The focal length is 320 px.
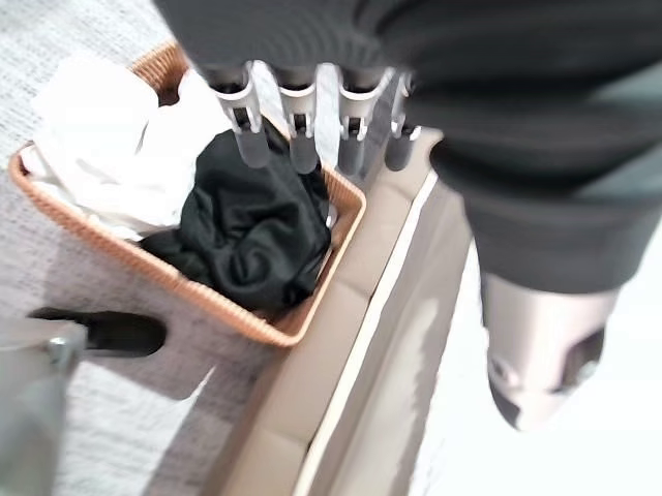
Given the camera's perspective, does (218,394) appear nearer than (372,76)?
No

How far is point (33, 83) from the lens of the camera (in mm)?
522

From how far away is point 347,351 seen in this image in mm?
411

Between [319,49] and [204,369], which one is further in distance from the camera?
[204,369]

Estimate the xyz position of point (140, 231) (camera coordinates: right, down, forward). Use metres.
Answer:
(-0.226, -0.040, 0.372)

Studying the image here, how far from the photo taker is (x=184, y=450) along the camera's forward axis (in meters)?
0.568

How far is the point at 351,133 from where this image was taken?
0.509 ft

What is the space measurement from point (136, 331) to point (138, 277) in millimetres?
94

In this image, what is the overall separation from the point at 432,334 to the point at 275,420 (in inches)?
8.12

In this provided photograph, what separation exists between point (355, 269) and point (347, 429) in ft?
0.640

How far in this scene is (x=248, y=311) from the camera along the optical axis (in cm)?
41.0

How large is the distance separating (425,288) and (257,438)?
0.264m

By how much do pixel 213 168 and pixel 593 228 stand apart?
39.8 cm

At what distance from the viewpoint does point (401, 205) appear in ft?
1.575

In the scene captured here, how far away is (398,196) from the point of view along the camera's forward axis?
481mm

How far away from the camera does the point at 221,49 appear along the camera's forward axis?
0.071 metres

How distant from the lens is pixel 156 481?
1.787 ft

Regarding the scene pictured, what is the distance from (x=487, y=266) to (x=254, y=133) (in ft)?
0.394

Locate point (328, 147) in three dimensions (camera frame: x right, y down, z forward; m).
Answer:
(-0.022, -0.269, 0.728)

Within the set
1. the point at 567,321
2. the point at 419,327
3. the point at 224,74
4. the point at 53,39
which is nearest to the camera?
the point at 567,321

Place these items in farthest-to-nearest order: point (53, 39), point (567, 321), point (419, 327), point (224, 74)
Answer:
point (53, 39), point (419, 327), point (224, 74), point (567, 321)

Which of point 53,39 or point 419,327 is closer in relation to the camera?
point 419,327

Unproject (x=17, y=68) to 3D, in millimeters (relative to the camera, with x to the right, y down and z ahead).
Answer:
(-520, -321, 514)
